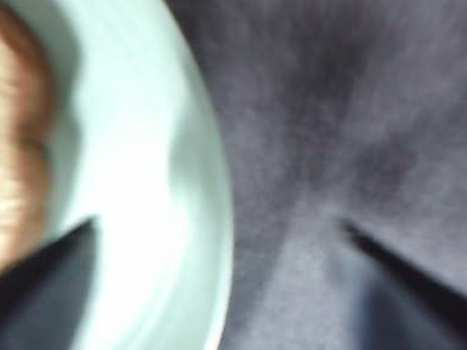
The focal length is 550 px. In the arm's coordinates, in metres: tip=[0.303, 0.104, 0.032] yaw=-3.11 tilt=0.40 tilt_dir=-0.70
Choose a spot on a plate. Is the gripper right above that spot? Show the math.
Plate: pixel (137, 160)
Going straight down, the gripper lands at: (218, 225)
Error right in the picture ~ -0.030 m
Error up in the picture ~ 0.012 m
Picture right, in the arm's axes = (cos(yaw), sin(yaw)) = (cos(-3.11), sin(-3.11)) = (-1.000, -0.032)
Picture up, in the arm's axes = (-sin(yaw), cos(yaw)) = (0.032, -1.000)
Move = error right * picture right + error up * picture up = -0.030 * (-1.000, -0.032) + 0.012 * (0.032, -1.000) = (0.030, -0.011) m
Target = tip + move = (0.303, 0.104) + (0.030, -0.011) = (0.333, 0.093) m
Length of the move = sqrt(0.030**2 + (-0.011)**2) = 0.032 m
Lined up (within 0.02 m)? 0.032 >= 0.02, so no
